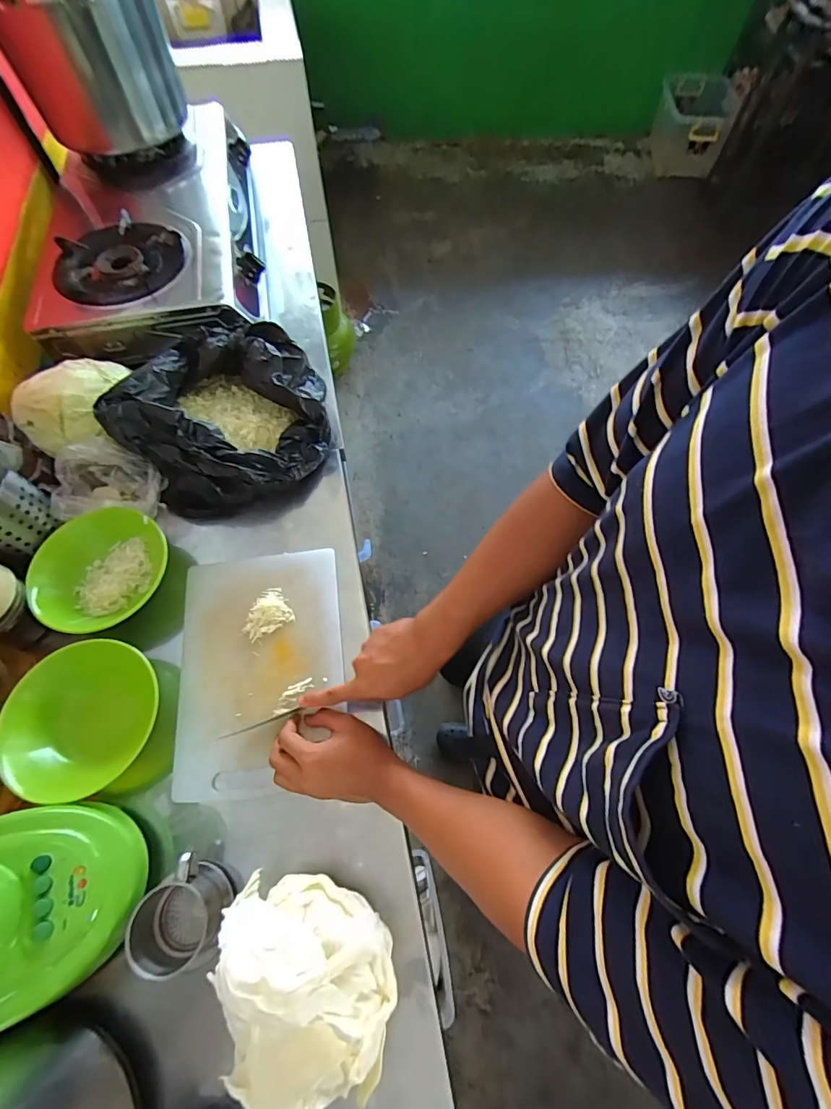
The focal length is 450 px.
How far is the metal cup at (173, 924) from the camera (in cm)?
46.6
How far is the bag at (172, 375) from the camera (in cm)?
68.6
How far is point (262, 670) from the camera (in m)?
0.572
